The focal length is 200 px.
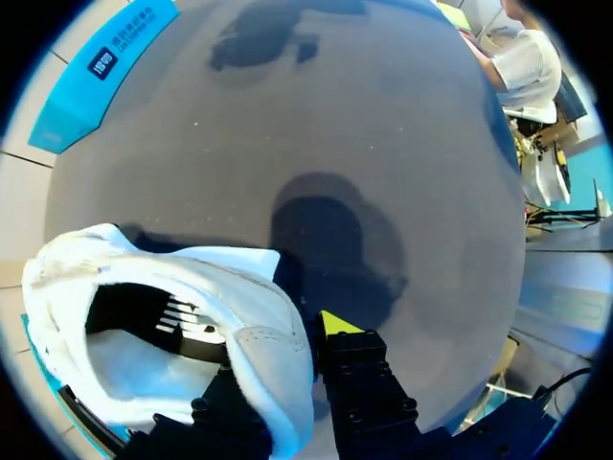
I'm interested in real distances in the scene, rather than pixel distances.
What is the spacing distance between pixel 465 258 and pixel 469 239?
19mm

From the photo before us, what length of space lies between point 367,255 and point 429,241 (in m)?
0.057

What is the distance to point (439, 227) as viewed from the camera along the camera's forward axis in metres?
0.145

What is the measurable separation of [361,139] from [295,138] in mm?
54

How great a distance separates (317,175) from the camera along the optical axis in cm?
14.9

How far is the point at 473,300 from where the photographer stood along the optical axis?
0.141 meters

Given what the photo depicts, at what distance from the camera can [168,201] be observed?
151 millimetres

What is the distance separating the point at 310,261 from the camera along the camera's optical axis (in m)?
0.147

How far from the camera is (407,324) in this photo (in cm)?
14.3

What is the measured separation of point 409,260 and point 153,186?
0.239 metres

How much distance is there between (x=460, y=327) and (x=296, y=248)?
180 mm

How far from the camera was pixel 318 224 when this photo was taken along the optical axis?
0.148 meters

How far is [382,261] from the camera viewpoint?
146mm

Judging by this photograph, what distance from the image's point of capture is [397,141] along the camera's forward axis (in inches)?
5.85

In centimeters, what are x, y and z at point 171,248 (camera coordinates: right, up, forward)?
(-11.6, -1.2, 15.0)

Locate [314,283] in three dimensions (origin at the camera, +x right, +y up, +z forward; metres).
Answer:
(0.007, -0.036, 0.146)

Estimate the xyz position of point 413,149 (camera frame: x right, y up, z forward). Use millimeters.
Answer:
(95, 74, 148)

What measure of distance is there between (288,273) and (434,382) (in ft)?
0.653
